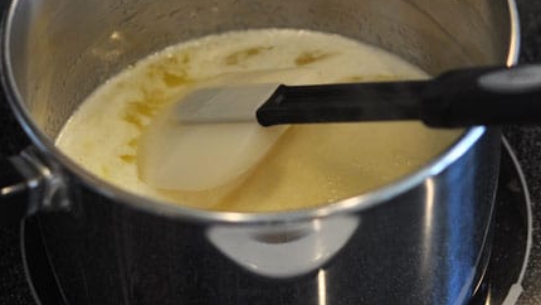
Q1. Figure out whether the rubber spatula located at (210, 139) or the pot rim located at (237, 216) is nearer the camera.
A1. the pot rim

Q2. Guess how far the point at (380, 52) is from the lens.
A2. approx. 0.693 m

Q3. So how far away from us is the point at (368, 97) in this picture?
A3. approx. 0.551 m

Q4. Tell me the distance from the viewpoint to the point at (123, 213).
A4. approx. 0.509 m

